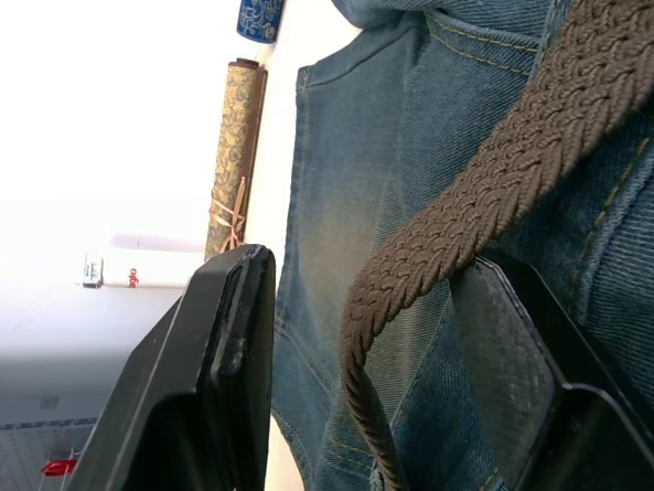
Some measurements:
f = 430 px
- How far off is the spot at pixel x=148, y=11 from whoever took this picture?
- 520 mm
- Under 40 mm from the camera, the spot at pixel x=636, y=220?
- Nope
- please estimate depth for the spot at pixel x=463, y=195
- 82 mm
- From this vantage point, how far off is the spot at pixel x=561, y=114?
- 72 mm
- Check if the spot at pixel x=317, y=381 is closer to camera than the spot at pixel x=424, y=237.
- Nope
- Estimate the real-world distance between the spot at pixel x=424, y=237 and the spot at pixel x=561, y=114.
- 32 mm
